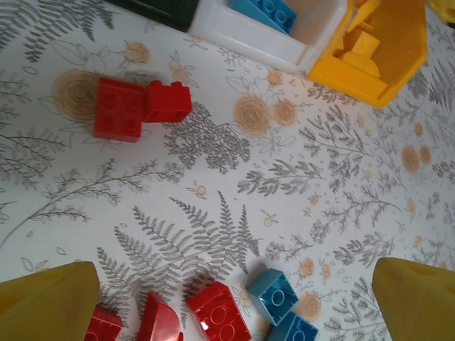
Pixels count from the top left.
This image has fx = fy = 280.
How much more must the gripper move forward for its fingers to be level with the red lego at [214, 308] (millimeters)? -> ~72 mm.
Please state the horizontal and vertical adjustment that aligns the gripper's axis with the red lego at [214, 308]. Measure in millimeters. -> Left 14 mm, then down 112 mm.
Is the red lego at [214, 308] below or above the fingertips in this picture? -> Below.
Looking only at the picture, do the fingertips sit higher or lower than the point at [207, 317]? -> Higher.
